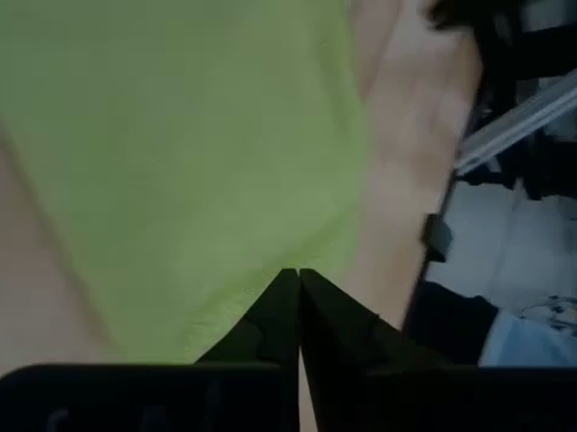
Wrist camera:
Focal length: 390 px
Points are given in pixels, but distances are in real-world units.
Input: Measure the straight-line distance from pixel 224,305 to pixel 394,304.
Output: 18.7 cm
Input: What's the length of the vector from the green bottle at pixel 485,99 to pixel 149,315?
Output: not in this picture
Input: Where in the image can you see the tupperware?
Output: tupperware not visible
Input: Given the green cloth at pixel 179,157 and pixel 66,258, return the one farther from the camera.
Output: the green cloth at pixel 179,157
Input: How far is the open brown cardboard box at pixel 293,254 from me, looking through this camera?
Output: open brown cardboard box not found
